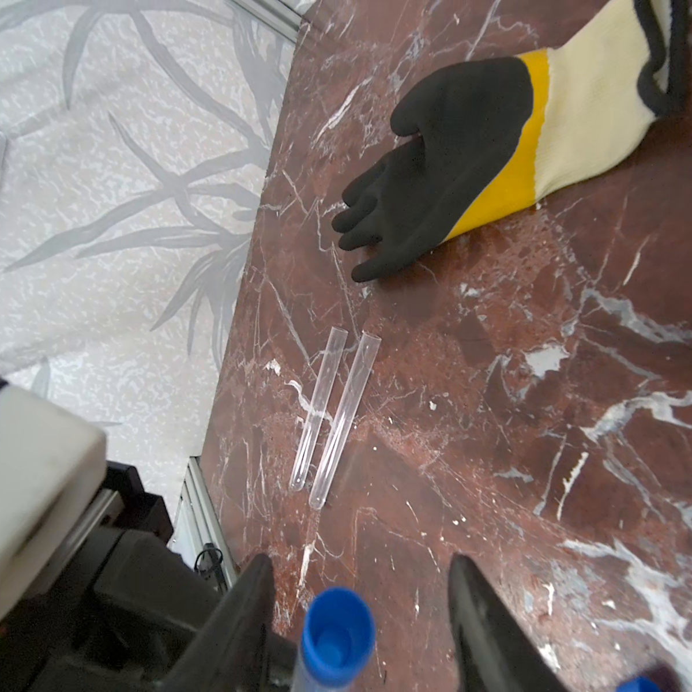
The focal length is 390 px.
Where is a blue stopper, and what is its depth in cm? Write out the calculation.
Position in the image: (337, 635)
Edges: (302, 628), (373, 646)
Span in the image = √((373 − 302)² + (646 − 628)²) = 73 px
True span ≈ 1.6 cm
Distance = focal length × true span / span in the image = 390 × 1.6 / 73 = 8.5 cm
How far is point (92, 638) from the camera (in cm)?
11.8
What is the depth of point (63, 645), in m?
0.11
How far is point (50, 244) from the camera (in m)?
0.56
